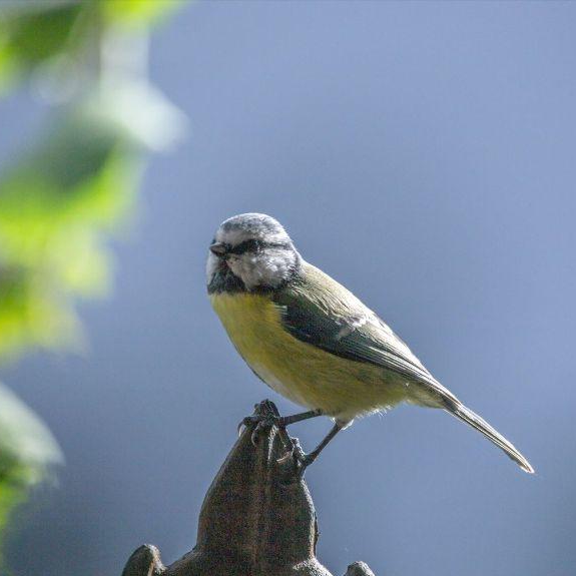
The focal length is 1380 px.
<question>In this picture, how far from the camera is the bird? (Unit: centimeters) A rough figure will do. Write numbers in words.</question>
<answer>thirty-nine centimetres</answer>
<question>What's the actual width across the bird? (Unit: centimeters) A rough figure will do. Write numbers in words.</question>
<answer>four centimetres</answer>
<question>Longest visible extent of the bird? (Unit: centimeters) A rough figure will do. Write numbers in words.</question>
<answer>eleven centimetres</answer>
